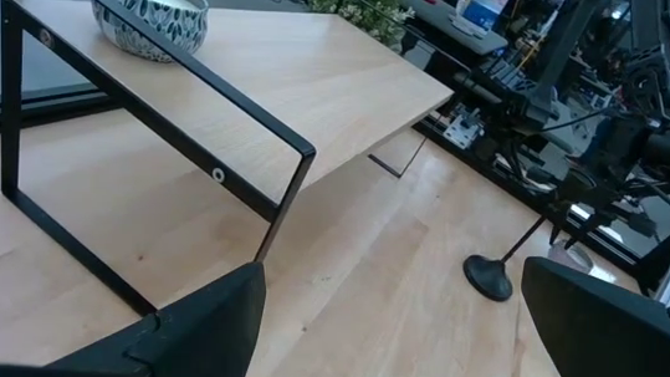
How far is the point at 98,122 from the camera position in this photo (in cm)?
40.5

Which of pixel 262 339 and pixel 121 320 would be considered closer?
pixel 121 320

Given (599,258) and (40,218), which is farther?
(599,258)

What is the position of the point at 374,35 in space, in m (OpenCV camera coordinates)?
(0.066, -0.252, 0.669)

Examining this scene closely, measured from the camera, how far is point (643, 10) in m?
0.532

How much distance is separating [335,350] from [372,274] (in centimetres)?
10.4

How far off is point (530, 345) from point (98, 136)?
1.619ft

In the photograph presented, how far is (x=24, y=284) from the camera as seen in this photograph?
26.0 cm

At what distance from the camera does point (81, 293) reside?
0.886 feet

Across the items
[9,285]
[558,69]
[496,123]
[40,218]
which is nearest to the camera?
[9,285]

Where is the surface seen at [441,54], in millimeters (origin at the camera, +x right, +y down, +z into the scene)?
(281, -351, 1051)

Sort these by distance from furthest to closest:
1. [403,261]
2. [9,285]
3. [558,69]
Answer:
1. [558,69]
2. [403,261]
3. [9,285]

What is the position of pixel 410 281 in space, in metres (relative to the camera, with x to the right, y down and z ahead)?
(0.081, 0.100, 0.424)

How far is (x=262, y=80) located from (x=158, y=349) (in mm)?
257

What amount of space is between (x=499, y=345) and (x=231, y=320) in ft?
1.309

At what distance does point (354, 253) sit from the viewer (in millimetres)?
422

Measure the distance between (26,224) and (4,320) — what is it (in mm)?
78

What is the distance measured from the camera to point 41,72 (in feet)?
1.301

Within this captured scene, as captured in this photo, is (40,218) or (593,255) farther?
(593,255)

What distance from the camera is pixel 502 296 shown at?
18.27 inches

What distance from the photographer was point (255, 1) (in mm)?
3814

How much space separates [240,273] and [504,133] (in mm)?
736

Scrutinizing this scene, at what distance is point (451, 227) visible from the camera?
55.2cm
